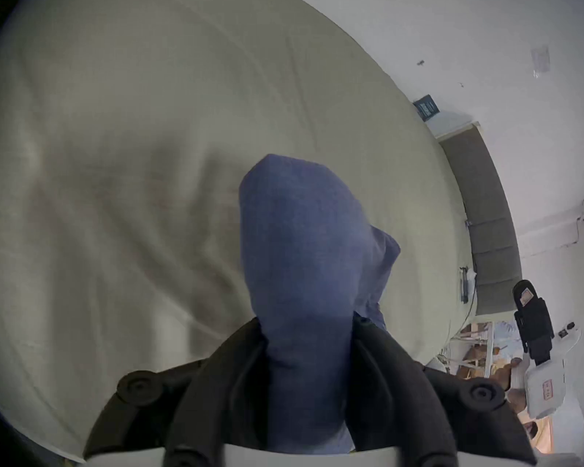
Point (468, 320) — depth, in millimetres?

about 656 millimetres

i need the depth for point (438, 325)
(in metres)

about 0.409 metres

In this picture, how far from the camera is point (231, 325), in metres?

about 0.134 metres

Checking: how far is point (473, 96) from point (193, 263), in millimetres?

about 1504 millimetres

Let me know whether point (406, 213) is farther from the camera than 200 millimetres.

yes

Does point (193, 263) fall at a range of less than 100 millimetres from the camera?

no

